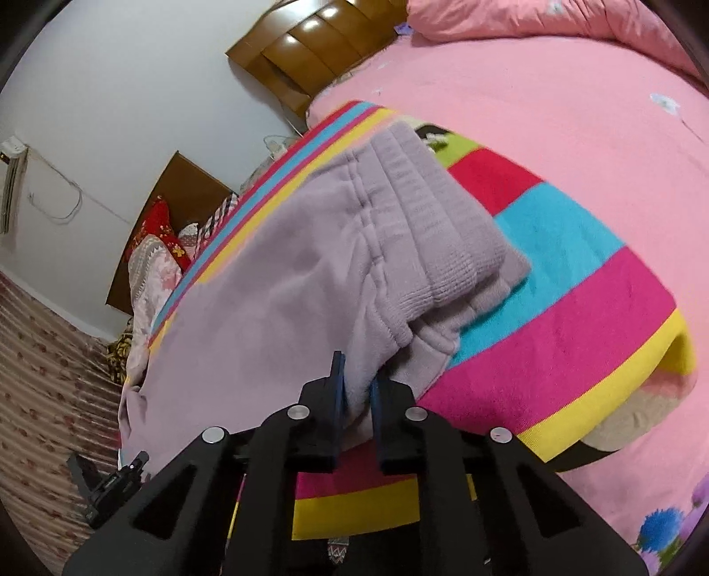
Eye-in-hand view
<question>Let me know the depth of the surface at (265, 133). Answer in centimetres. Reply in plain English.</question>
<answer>The surface at (265, 133) is at a depth of 134.9 cm.</answer>
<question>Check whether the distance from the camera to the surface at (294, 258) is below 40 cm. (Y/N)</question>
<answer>Y.</answer>
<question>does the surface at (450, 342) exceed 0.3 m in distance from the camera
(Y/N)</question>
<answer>N.</answer>
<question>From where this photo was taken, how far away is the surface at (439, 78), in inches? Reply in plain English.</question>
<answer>The z-distance from the camera to the surface at (439, 78) is 18.5 in.</answer>
